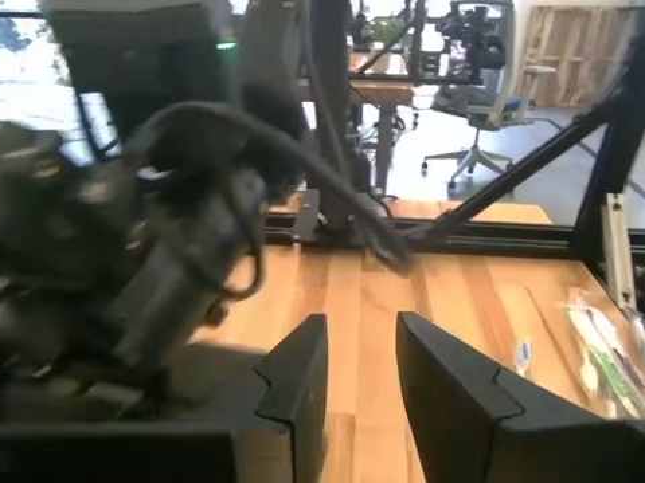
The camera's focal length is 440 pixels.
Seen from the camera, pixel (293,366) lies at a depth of 7.4 centimetres.
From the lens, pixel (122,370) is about 13.6 centimetres away.
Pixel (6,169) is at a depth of 11.3 centimetres.
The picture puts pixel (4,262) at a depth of 12.3 centimetres.
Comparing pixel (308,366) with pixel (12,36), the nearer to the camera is pixel (308,366).
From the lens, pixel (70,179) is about 12.3 centimetres away.
